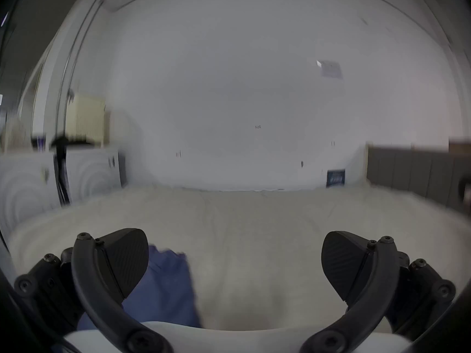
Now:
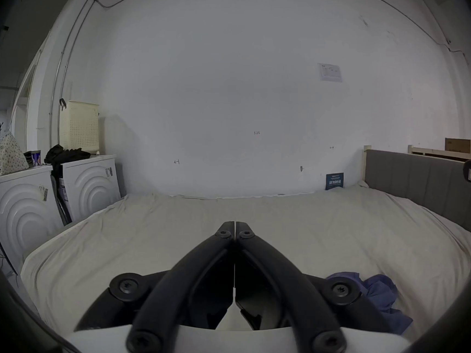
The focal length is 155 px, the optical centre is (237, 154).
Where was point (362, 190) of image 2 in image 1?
[363, 187]
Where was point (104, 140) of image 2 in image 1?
[109, 133]
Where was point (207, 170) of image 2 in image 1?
[208, 163]
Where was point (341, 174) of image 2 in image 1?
[343, 171]
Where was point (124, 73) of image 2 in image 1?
[131, 69]
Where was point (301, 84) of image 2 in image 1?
[302, 81]
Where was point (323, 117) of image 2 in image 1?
[324, 113]
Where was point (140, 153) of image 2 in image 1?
[143, 146]
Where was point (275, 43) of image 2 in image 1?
[277, 42]
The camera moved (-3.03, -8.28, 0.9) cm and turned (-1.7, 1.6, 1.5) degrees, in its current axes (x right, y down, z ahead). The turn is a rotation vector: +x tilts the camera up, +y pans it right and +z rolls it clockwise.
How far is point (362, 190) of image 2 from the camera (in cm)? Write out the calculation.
Same point in image 1: (363, 187)
Lens distortion: too large to triangulate
Depth by eye ≈ 90.6 cm
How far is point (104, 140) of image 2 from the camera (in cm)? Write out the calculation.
Same point in image 1: (109, 133)
Lens distortion: too large to triangulate
Depth by eye ≈ 123.4 cm
